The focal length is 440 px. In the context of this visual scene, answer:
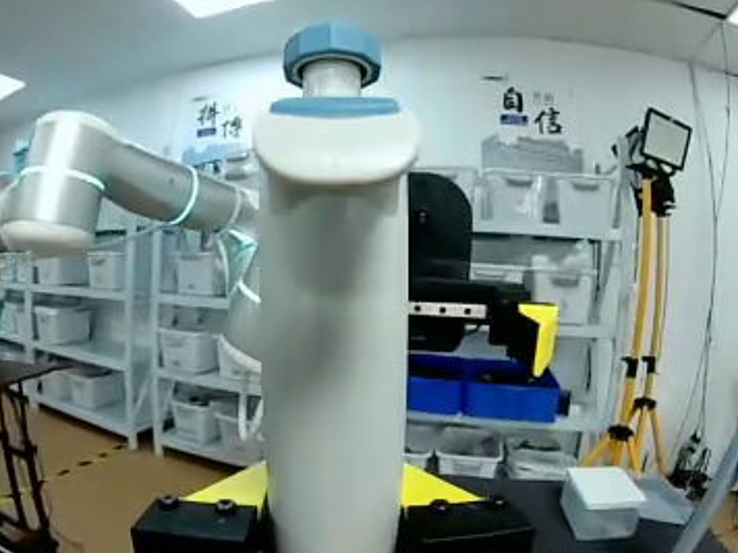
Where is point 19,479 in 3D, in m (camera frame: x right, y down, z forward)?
(-1.770, 1.016, 1.513)

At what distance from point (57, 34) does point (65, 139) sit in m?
2.69

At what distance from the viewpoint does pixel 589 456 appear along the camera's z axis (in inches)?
61.61

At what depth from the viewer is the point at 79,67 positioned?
251.9cm

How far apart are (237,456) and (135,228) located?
140.9 cm

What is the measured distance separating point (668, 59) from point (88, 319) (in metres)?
4.42

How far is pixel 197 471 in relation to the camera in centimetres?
207.2

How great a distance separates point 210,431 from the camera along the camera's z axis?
2194 mm

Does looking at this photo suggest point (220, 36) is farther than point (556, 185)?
Yes

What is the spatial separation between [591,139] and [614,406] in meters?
1.47

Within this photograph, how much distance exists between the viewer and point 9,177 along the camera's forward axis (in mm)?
456

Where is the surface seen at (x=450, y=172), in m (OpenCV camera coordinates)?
(0.357, -0.450, 1.841)

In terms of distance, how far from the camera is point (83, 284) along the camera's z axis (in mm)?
2559

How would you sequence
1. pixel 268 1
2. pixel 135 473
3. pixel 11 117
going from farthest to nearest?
pixel 11 117 → pixel 268 1 → pixel 135 473

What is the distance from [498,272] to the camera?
1721mm

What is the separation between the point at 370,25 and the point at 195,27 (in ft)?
3.58

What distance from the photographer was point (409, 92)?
2.45 m

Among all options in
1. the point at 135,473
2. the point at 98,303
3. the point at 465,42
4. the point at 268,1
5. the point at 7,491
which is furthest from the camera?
the point at 98,303

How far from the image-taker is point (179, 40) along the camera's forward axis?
2421 millimetres

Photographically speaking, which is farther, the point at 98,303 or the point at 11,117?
the point at 11,117

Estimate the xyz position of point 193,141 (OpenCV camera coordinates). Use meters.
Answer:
(-1.198, -0.955, 2.770)

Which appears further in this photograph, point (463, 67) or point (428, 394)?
point (463, 67)

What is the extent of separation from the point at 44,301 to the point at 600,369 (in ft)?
12.93
